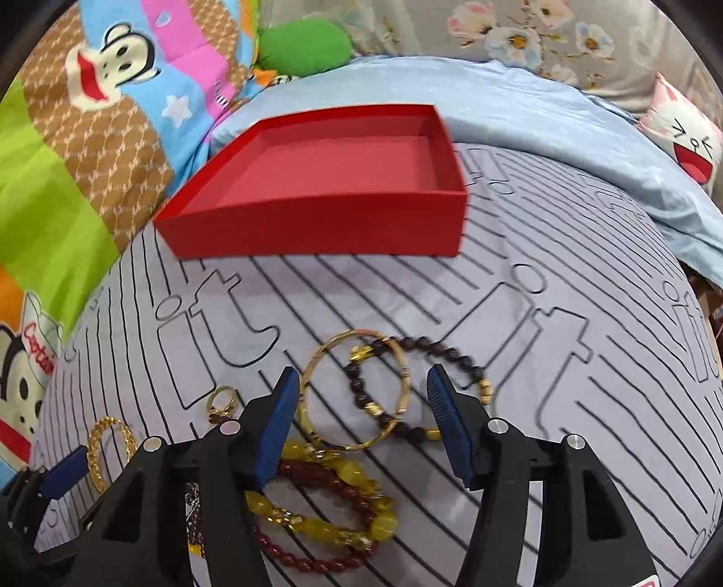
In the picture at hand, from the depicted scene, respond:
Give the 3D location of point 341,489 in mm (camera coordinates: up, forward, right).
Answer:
(-83, 105, -10)

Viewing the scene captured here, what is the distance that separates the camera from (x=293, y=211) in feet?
0.54

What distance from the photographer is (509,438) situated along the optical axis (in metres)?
0.07

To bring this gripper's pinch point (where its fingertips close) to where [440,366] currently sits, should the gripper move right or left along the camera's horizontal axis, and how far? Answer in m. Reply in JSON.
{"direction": "right", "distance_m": 0.032}

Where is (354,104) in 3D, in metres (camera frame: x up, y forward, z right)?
(0.296, 0.339, -0.012)

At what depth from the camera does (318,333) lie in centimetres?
15.6

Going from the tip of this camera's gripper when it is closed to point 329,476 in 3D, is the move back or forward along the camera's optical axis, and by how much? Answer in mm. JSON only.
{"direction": "back", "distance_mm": 21}

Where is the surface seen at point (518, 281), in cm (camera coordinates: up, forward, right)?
(1.4, 16.2, 10.2)

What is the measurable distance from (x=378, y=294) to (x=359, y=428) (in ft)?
0.26

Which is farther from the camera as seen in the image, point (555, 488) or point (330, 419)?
point (330, 419)

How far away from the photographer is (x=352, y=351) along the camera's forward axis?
0.483 feet

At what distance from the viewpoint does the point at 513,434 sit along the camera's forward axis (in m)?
0.07

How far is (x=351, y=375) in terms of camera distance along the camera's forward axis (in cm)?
13.9

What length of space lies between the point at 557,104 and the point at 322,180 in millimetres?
626

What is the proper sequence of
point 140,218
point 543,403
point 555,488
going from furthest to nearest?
point 140,218
point 543,403
point 555,488

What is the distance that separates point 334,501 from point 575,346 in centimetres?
15.6

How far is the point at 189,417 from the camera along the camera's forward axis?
0.427 ft

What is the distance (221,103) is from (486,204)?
0.52 meters

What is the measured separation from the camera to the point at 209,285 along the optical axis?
0.19 m

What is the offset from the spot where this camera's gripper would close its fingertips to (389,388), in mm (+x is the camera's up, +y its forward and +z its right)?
(-5, 4, 12)

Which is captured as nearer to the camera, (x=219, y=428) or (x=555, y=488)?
(x=555, y=488)

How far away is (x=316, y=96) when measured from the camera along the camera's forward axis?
40.3 cm

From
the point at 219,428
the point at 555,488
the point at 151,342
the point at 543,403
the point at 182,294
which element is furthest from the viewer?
the point at 182,294

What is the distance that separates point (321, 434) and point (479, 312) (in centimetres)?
10.9

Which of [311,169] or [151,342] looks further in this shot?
[311,169]

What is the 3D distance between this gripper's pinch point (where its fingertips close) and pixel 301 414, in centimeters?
3.7

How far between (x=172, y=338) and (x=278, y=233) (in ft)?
0.35
